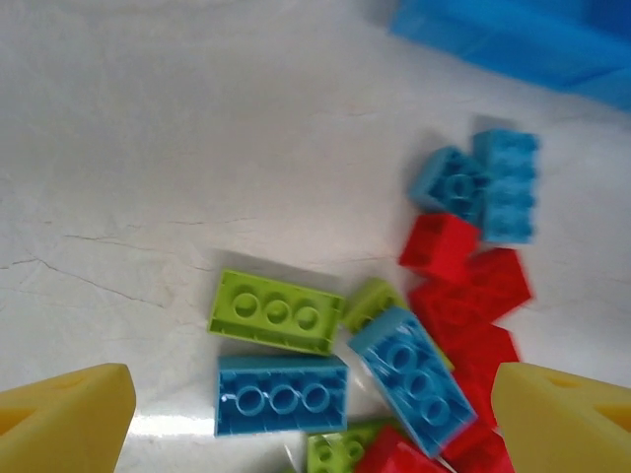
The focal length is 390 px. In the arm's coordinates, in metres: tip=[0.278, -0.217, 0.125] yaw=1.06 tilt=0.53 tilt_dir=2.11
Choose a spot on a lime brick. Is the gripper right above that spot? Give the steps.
Lime brick: at (277, 313)
Spot straight below the gripper: (253, 309)
Error right in the picture ~ 0.012 m
Error up in the picture ~ -0.003 m
Picture right, in the arm's axes = (cos(yaw), sin(yaw)) = (cos(1.06), sin(1.06)) = (0.489, 0.872)
Picture up, in the arm's axes = (-sin(yaw), cos(yaw)) = (-0.872, 0.489)
Move = error right * picture right + error up * picture up = 0.012 * (0.489, 0.872) + (-0.003) * (-0.872, 0.489) = (0.008, 0.009) m
Target = tip + move = (0.278, -0.217) + (0.008, 0.009) = (0.286, -0.208) m
Length of the move = sqrt(0.008**2 + 0.009**2) = 0.012 m
Lined up (within 0.02 m)? 0.012 < 0.02, so yes
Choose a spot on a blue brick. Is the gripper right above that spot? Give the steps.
Blue brick: at (281, 395)
Spot straight below the gripper: (253, 309)
Error right in the picture ~ 0.013 m
Error up in the picture ~ -0.041 m
Picture right, in the arm's axes = (cos(yaw), sin(yaw)) = (cos(1.06), sin(1.06)) = (0.489, 0.872)
Picture up, in the arm's axes = (-sin(yaw), cos(yaw)) = (-0.872, 0.489)
Move = error right * picture right + error up * picture up = 0.013 * (0.489, 0.872) + (-0.041) * (-0.872, 0.489) = (0.042, -0.009) m
Target = tip + move = (0.278, -0.217) + (0.042, -0.009) = (0.320, -0.226) m
Length of the move = sqrt(0.042**2 + (-0.009)**2) = 0.043 m
Lined up (within 0.02 m)? 0.043 >= 0.02, so no
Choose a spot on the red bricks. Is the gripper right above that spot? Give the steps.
Red bricks: at (463, 286)
Spot straight below the gripper: (253, 309)
Error right in the picture ~ 0.112 m
Error up in the picture ~ 0.009 m
Picture right, in the arm's axes = (cos(yaw), sin(yaw)) = (cos(1.06), sin(1.06)) = (0.489, 0.872)
Picture up, in the arm's axes = (-sin(yaw), cos(yaw)) = (-0.872, 0.489)
Move = error right * picture right + error up * picture up = 0.112 * (0.489, 0.872) + 0.009 * (-0.872, 0.489) = (0.047, 0.102) m
Target = tip + move = (0.278, -0.217) + (0.047, 0.102) = (0.325, -0.115) m
Length of the move = sqrt(0.047**2 + 0.102**2) = 0.112 m
Lined up (within 0.02 m)? 0.112 >= 0.02, so no
